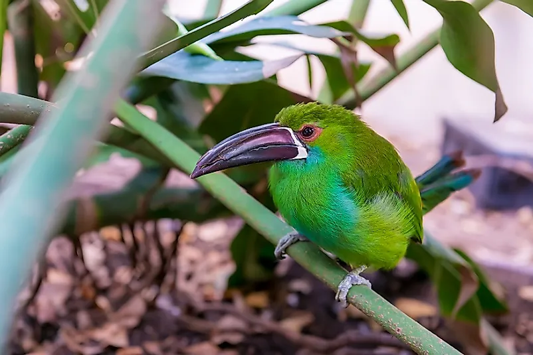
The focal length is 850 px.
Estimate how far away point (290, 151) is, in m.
0.57
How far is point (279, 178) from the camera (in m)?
0.59
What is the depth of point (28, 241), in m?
0.31
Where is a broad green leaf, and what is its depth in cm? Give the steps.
Pixel: (215, 68)
Edges: (142, 71), (294, 62)
Span in pixels = √((294 − 142)² + (71 − 62)²) = 152 px
True span ≈ 10.2 cm
Depth = focal length × true span / span in pixels = 850 × 10.2 / 152 = 57.0 cm
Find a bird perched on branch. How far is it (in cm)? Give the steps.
Pixel: (340, 186)
Edges: (226, 138), (420, 219)
Span in pixels = √((420 − 226)² + (219 − 138)²) = 210 px
True span ≈ 14.4 cm
Depth = focal length × true span / span in pixels = 850 × 14.4 / 210 = 58.3 cm
